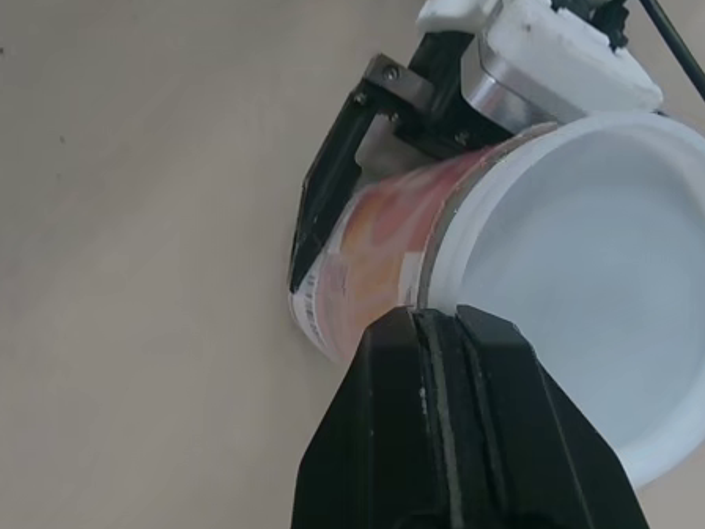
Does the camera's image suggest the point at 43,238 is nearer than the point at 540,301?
No

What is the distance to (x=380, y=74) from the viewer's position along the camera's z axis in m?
0.184

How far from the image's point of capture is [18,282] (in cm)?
21.1

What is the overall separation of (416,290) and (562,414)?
0.040 meters

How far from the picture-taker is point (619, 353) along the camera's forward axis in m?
0.123

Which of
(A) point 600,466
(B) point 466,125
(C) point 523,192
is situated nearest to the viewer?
(A) point 600,466

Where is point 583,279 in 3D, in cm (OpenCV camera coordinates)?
(4.6, 0.3, 12.0)

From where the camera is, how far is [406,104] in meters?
0.187

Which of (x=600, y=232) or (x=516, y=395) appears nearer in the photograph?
(x=516, y=395)

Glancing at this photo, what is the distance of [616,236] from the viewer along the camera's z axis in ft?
0.388

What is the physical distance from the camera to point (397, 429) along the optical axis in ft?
0.208

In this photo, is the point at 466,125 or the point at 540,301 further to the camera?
the point at 466,125

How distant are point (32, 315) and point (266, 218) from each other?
86mm

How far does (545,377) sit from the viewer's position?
7.2 centimetres

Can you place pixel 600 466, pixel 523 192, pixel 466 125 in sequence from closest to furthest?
pixel 600 466
pixel 523 192
pixel 466 125

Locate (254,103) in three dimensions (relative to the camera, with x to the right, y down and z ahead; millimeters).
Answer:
(-36, -59, 228)

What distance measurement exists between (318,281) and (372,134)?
55 millimetres

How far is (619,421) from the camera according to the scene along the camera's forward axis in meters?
0.122

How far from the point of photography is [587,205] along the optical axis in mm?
115

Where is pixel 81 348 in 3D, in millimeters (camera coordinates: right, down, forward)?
(-94, 29, 216)

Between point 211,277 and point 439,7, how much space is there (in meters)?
0.121

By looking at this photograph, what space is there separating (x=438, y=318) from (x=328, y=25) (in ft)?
0.595
